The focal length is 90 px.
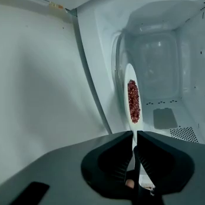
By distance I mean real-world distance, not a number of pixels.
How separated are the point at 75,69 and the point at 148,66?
272 mm

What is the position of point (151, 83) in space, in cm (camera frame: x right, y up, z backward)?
(18.8, 7.1, -30.8)

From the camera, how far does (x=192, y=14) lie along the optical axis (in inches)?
2.27

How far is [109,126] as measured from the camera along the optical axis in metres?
0.168

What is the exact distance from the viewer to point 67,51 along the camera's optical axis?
11.3 centimetres

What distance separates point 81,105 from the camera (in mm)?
133

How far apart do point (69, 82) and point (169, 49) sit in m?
0.328

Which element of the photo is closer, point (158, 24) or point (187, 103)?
point (158, 24)

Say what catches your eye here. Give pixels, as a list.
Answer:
- plate [129, 74]
- food [132, 102]

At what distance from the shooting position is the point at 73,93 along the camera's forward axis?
0.405ft

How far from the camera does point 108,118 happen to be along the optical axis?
159mm

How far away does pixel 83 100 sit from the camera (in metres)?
0.139

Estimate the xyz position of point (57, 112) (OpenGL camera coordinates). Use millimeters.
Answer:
(-50, -11, -103)

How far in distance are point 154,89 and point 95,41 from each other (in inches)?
12.01

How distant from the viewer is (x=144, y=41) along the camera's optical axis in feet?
0.793

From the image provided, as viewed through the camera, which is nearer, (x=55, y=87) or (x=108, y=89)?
(x=55, y=87)

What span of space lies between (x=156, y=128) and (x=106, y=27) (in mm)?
272

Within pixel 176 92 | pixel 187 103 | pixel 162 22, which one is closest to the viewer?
pixel 162 22
